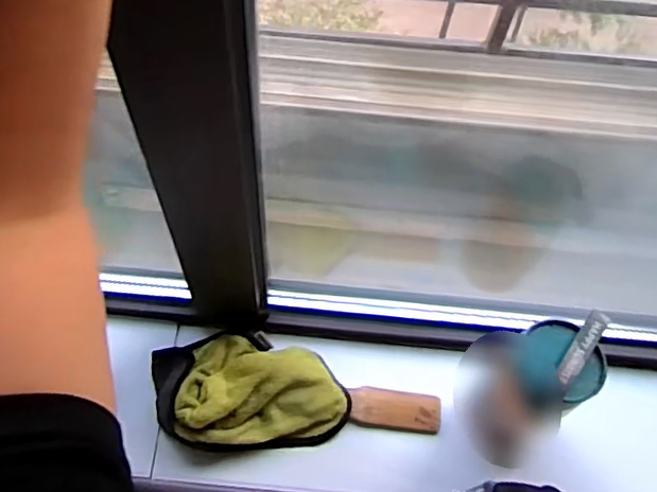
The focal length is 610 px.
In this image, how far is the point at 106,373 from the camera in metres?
0.23

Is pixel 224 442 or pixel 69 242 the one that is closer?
pixel 69 242

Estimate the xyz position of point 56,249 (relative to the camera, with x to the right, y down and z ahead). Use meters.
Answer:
(-0.098, 0.001, 0.214)

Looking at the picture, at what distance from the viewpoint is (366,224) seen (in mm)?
754

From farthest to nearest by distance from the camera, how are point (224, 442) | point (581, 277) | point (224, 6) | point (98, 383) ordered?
point (581, 277) → point (224, 442) → point (224, 6) → point (98, 383)

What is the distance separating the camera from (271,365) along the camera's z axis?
0.63 m

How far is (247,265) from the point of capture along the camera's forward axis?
1.834 ft

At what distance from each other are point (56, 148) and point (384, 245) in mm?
572

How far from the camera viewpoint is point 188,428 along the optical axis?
1.986 ft

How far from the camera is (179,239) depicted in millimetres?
523

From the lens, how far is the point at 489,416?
63.4 centimetres

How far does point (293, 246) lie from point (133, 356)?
0.22 meters

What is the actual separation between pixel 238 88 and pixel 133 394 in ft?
1.31

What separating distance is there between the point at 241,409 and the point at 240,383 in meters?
0.03

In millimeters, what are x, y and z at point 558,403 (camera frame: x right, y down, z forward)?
(197, 135, 534)

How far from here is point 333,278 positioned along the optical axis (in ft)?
2.45

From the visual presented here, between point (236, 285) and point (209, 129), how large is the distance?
233 millimetres

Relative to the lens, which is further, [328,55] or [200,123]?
[328,55]

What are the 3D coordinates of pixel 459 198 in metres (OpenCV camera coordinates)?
(0.172, -0.063, 0.816)

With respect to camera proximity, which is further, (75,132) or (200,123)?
(200,123)

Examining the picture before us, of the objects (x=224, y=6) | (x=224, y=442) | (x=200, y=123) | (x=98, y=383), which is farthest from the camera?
(x=224, y=442)

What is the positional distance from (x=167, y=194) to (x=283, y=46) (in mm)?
343

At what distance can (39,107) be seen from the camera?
0.645 feet
